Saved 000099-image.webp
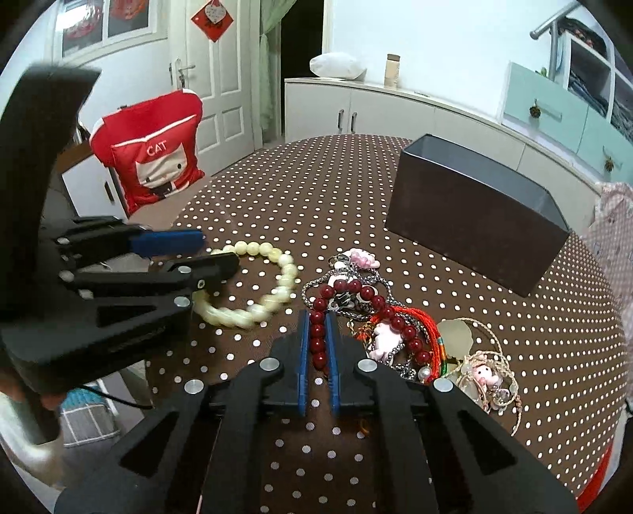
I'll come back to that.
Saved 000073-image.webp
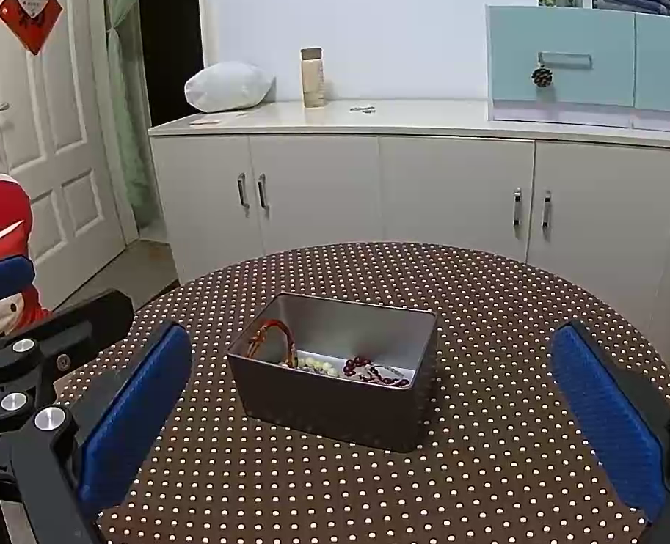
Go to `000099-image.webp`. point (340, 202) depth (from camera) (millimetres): 220
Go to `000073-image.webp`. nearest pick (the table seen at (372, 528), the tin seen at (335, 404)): table
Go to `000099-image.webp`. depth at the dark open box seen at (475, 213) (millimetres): 140
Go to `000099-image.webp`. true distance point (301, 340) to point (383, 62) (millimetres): 1576
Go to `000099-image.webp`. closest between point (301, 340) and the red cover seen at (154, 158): point (301, 340)
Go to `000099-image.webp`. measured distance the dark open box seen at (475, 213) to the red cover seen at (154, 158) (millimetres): 917
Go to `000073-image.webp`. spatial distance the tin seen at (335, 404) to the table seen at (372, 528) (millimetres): 92
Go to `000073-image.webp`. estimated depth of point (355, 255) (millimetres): 594
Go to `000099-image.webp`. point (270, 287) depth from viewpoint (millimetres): 147
